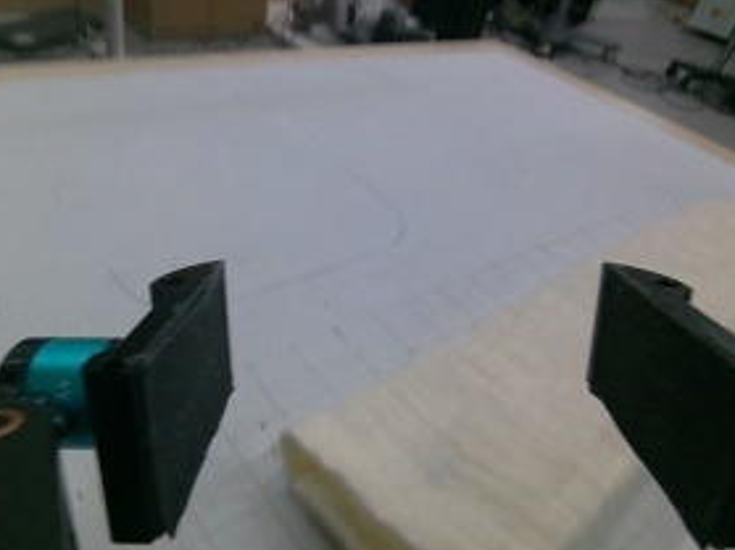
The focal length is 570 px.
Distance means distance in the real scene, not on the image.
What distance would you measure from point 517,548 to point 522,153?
0.319 metres

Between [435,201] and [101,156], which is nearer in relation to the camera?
[101,156]

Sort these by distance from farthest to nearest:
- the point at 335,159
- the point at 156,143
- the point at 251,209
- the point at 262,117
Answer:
the point at 262,117 > the point at 335,159 > the point at 156,143 > the point at 251,209

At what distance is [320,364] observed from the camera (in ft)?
0.692

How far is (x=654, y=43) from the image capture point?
3.898 metres

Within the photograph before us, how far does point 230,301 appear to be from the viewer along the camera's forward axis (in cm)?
22.9

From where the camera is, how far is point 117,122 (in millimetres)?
325

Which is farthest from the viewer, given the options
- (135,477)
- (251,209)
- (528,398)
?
(251,209)

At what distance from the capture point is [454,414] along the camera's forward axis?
0.170 metres

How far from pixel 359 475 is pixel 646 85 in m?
3.566

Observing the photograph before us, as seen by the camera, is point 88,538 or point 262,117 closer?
point 88,538

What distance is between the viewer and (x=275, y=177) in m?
0.311

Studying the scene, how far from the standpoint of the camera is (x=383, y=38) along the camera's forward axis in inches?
96.03

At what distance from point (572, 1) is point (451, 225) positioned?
12.798 ft

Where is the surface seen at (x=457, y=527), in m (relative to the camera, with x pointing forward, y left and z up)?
(0.135, -0.021, -0.060)

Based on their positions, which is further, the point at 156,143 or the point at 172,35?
the point at 172,35

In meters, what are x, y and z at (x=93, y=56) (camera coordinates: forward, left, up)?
(1.918, 0.934, 0.745)

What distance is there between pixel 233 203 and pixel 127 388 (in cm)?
22.4

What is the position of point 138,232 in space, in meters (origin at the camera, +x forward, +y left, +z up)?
(0.250, 0.101, 0.019)

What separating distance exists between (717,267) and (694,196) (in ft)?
0.531

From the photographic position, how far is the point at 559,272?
29.2 centimetres

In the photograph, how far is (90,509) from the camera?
0.504ft

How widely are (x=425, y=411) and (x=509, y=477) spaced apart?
30 millimetres
